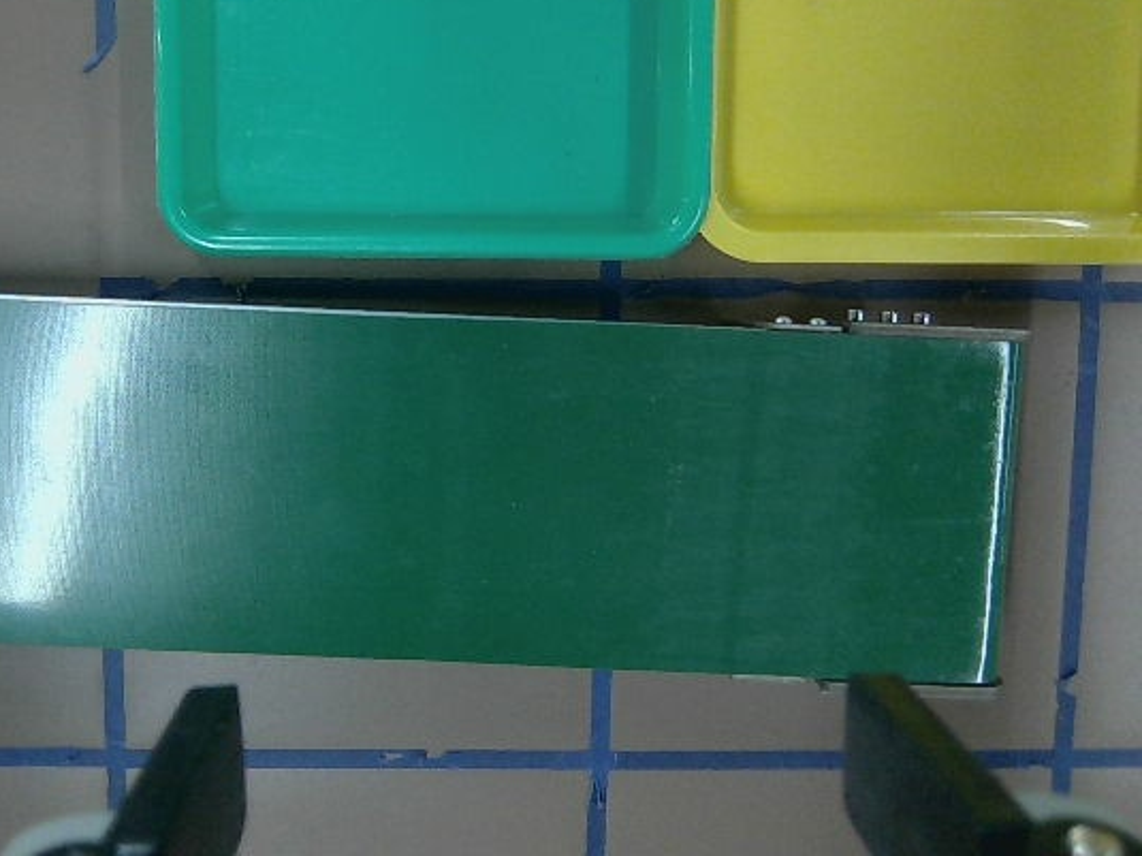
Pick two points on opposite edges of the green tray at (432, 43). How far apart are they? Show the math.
Real size ≈ 24.8 cm
Edges: (159, 44), (711, 44)
Size in the image = 711 - 159 = 552 px
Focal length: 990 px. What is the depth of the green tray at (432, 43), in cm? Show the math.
Distance from the camera = focal length * real size / size in the image = 990 * 24.8 / 552 = 44.5 cm
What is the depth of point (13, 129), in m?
0.47
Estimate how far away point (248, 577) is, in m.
0.42
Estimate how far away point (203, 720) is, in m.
0.13
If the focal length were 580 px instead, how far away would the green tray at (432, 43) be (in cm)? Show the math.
Distance from the camera = focal length * real size / size in the image = 580 * 24.8 / 552 = 26.1 cm
